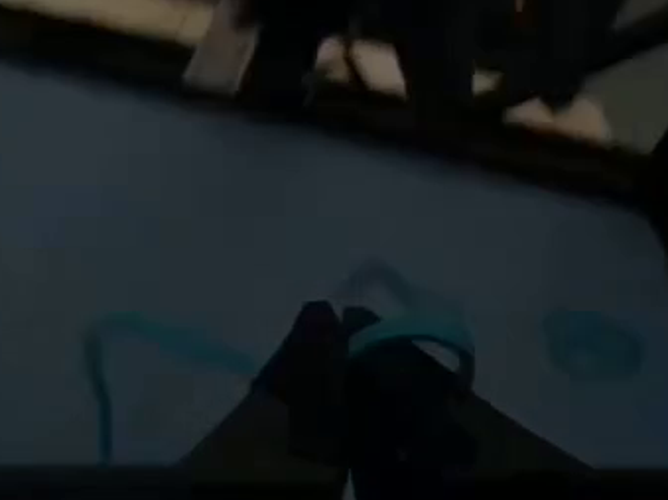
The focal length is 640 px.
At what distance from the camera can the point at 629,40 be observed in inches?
20.39

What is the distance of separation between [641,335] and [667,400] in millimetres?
55

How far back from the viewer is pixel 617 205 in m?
0.61

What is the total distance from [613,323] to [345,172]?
0.784 ft

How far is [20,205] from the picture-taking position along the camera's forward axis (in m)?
0.43

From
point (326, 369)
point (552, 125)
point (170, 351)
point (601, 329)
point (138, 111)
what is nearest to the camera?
point (326, 369)

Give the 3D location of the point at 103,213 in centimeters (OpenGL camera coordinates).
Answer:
(-16.5, 2.6, -44.5)

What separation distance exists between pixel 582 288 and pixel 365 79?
0.28 meters

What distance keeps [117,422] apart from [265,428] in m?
0.31

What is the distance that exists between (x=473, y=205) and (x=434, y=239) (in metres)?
0.07

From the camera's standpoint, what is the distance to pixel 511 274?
1.647 feet

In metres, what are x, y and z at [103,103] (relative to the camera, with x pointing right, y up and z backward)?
(-0.199, 0.127, -0.534)

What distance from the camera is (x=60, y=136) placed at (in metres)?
0.49

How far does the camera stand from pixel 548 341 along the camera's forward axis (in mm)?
462

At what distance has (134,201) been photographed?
0.46 m

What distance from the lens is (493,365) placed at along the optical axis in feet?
1.43

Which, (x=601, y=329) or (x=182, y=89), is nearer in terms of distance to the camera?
(x=601, y=329)

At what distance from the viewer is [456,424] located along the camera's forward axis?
6.8 cm

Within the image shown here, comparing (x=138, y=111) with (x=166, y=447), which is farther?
(x=138, y=111)

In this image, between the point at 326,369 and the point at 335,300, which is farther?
the point at 335,300

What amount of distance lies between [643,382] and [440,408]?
44.0 cm

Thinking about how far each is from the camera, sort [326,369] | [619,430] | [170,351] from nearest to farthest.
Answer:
[326,369] → [170,351] → [619,430]

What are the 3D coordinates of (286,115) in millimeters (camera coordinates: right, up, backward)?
(-44, 124, -581)
